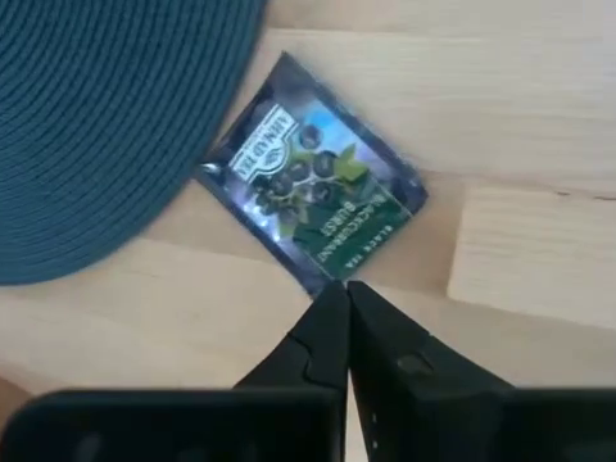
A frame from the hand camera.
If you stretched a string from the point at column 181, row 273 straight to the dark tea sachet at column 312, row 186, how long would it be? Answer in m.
0.077 m.
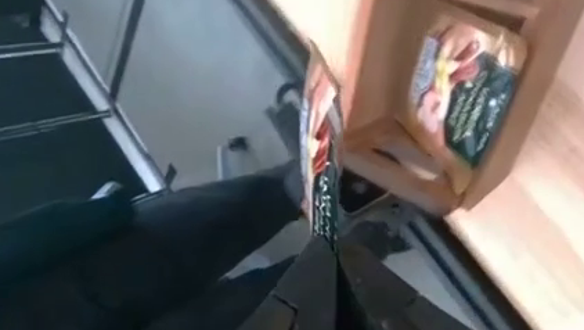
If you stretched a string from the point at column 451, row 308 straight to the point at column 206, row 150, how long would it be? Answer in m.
1.597 m.
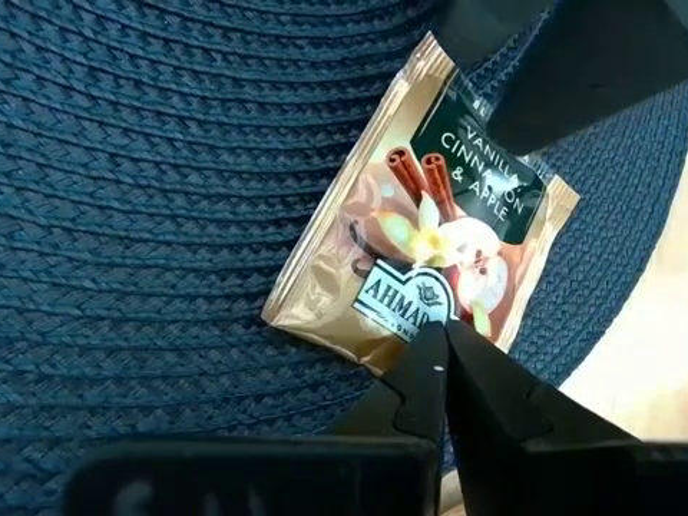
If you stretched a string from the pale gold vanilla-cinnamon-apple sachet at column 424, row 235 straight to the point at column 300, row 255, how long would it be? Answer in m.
0.027 m.
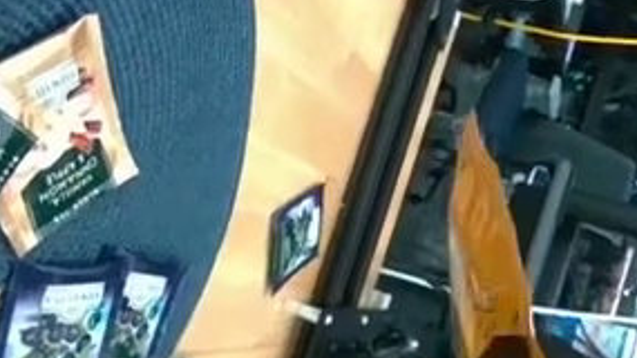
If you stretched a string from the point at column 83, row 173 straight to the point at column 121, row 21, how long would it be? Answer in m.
0.066 m.
